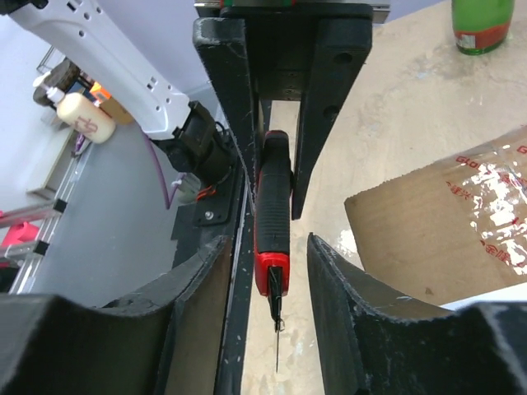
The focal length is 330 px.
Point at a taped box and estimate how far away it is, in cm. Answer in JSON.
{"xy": [440, 230], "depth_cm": 18.0}
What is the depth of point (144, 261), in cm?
56.2
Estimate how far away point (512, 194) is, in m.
0.170
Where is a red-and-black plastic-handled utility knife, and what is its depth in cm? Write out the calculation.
Pixel: (272, 224)
Endpoints: (255, 250), (289, 250)
Apparent size = 289 - 255 = 34 px
Actual size ≈ 1.4 cm
Distance = focal length × actual size / apparent size = 330 × 1.4 / 34 = 13.6 cm
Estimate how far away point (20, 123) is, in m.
2.220
